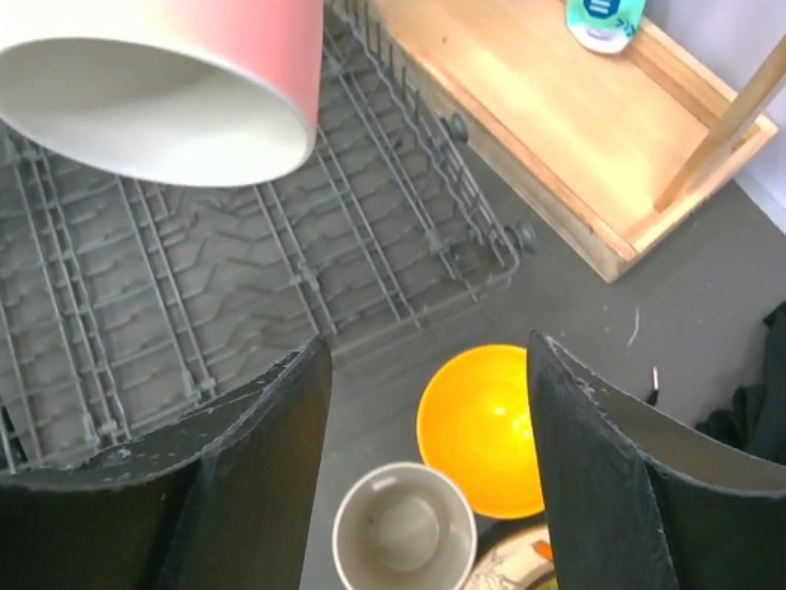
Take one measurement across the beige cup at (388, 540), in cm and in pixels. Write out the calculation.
True size ≈ 8.7 cm
Endpoints: (332, 540), (475, 540)
Size in pixels = 475 − 332 = 143 px
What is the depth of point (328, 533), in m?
0.47
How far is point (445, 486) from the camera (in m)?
0.38
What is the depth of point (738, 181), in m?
0.64
